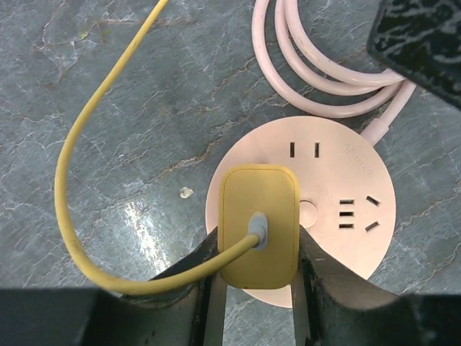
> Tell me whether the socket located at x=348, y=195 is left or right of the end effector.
right
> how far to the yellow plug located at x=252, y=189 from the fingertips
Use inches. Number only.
1.8
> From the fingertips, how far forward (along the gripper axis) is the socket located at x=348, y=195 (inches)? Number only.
0.9
